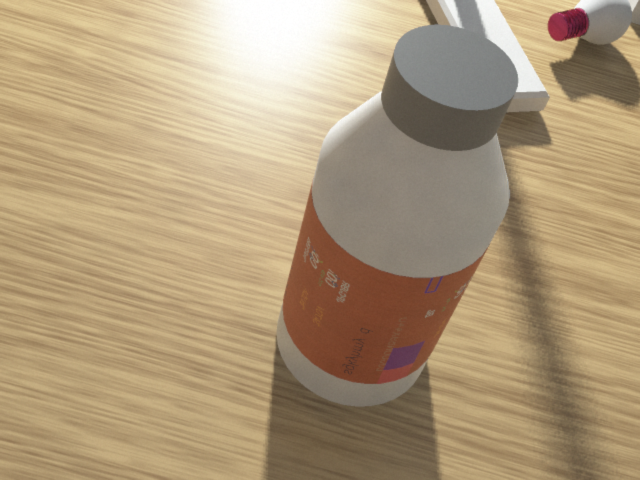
Estimate the camera's range to pixel x=489, y=7. Answer in centimetres. 40.6 centimeters
Estimate the distance between the camera and the bottle at x=398, y=218. Answer in centimetres. 20.7 centimeters
Please report the distance between the lens and the bulb at x=592, y=21. Answer in centimetres. 40.3 centimeters
Tell me the distance from the camera to pixel x=335, y=190. Answer in centimetres. 21.4 centimeters
What's the distance between the bulb at x=592, y=21 and the bottle at x=398, y=218, in centimetres? 24.6 centimeters
Work out which of pixel x=146, y=367 and pixel x=173, y=17 is closer to the camera. pixel x=146, y=367
What's the distance to pixel x=585, y=29 from the camera position, in centimetres? 40.4 centimeters
